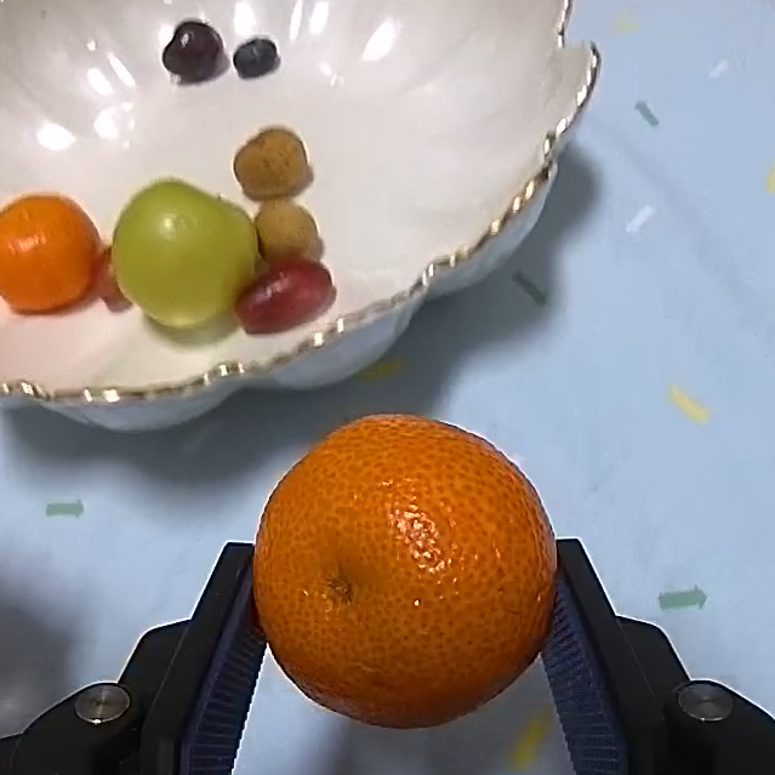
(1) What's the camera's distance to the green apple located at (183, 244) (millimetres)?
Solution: 223 mm.
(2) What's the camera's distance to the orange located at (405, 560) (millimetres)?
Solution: 95 mm.
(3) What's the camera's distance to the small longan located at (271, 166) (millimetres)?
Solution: 269 mm.
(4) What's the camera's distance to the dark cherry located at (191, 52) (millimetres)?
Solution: 322 mm.
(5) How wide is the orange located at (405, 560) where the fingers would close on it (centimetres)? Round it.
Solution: 4 cm.
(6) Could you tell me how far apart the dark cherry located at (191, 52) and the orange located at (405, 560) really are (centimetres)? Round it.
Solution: 30 cm.
